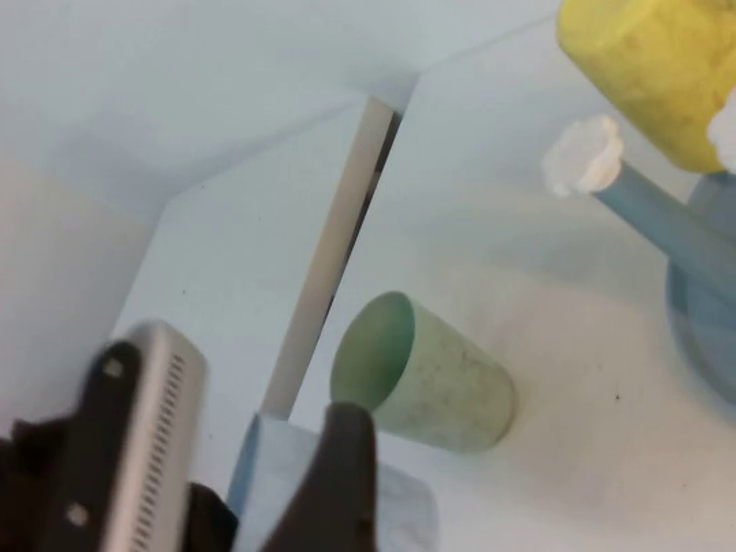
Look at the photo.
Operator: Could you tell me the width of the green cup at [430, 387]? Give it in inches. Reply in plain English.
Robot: Best guess: 2.2in.
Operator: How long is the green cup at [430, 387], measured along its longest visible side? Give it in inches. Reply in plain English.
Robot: close to 3.6in
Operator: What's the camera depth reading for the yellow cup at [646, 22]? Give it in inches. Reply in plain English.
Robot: About 11.7in from the camera.
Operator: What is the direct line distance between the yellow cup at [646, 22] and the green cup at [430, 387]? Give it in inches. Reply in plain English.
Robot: Roughly 7.0in.
